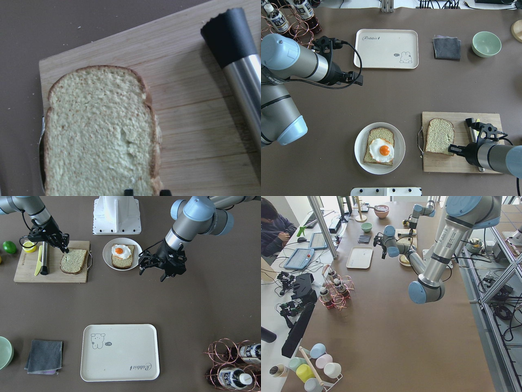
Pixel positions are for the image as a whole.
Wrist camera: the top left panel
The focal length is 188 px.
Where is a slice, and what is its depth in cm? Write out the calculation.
Location: (98, 134)
Endpoints: (44, 130), (160, 130)
Size in the image = 160 - 44 = 116 px
Actual size ≈ 11.3 cm
Depth = focal length * actual size / size in the image = 188 * 11.3 / 116 = 18.3 cm
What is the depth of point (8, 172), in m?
0.244
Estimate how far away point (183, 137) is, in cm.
16.3
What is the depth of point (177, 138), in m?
0.164
